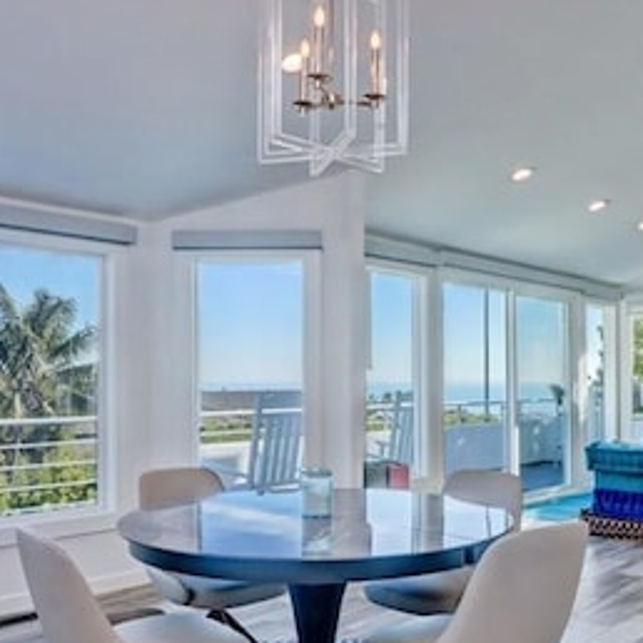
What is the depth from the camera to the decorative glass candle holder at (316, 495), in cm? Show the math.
Edge pixels: (316, 468), (316, 518)
Actual span parallel to the image plane: about 16.4 cm
Apparent span = 518 - 468 = 50 px
Focal length: about 830 px
Distance from the camera = focal length * actual span / apparent span = 830 * 16.4 / 50 = 272.2 cm
